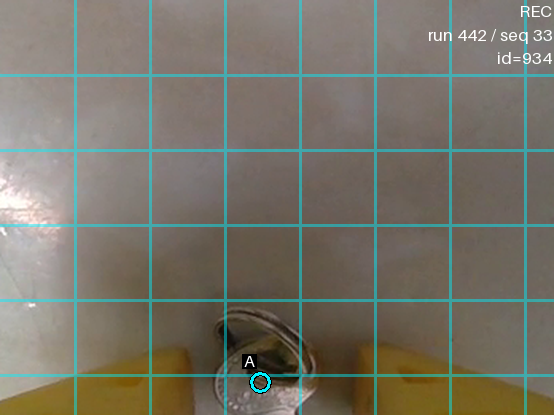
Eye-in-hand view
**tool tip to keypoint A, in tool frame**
0.2 cm left, 0.1 cm down and 0.1 cm back to get there.

